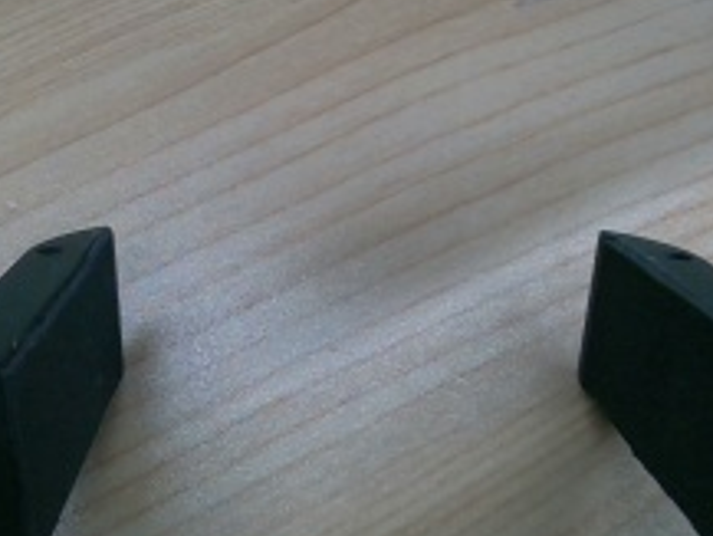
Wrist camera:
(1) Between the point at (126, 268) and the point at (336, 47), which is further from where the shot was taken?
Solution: The more distant is the point at (336, 47).
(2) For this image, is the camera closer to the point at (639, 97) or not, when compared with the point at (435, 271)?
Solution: No.
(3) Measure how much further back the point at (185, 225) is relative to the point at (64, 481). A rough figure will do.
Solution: Close to 0.05 m.
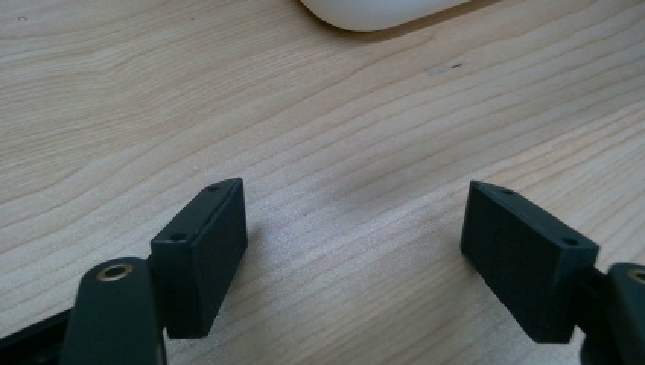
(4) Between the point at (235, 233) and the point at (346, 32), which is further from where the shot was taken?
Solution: The more distant is the point at (346, 32).
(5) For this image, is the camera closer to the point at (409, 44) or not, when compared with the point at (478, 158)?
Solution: No.
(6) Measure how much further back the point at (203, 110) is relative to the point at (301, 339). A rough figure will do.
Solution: Close to 0.04 m.
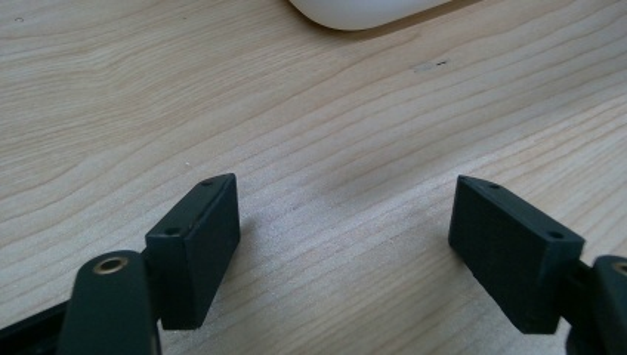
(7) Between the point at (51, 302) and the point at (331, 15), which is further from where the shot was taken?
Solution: The more distant is the point at (331, 15).
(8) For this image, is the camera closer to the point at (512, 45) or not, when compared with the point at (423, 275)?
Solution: No.
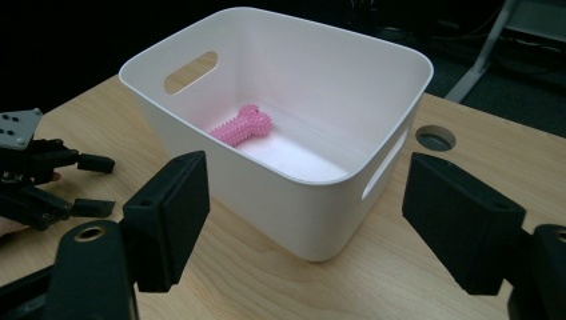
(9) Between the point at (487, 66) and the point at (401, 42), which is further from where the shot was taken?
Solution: The more distant is the point at (401, 42).
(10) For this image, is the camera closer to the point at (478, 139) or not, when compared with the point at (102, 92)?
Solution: Yes.
